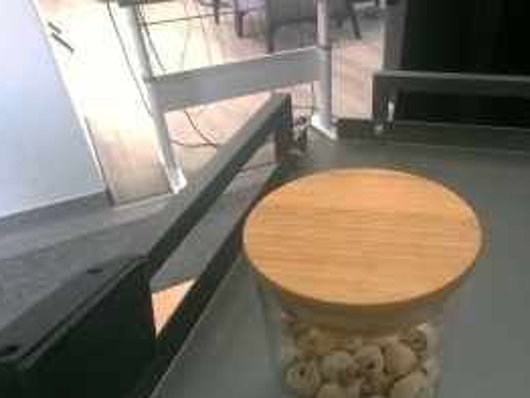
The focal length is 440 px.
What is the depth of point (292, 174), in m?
0.328
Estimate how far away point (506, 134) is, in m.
0.337
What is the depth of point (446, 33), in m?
1.416
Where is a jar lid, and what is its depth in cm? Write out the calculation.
Position in the image: (365, 235)
Opposite edges: (245, 242), (475, 259)
Span in the image = √((475 − 245)² + (259 − 242)²) = 231 px
Physical span ≈ 6.1 cm
Distance from the camera = focal length × physical span / span in the image = 440 × 6.1 / 231 = 11.6 cm
